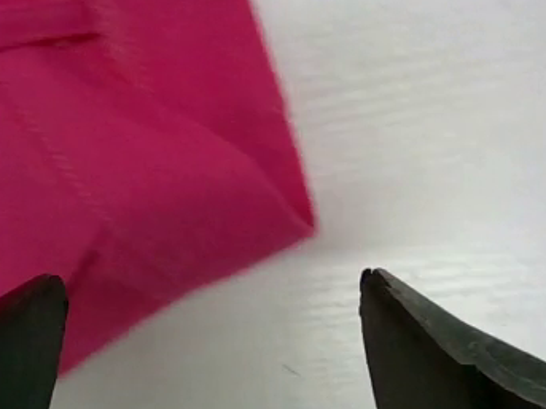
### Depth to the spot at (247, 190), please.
17.3 cm

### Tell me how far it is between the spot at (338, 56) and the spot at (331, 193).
4.2 cm

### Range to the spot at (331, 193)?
20.1 cm

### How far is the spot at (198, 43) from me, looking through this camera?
18.4 cm

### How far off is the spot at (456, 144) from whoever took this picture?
19.8 cm

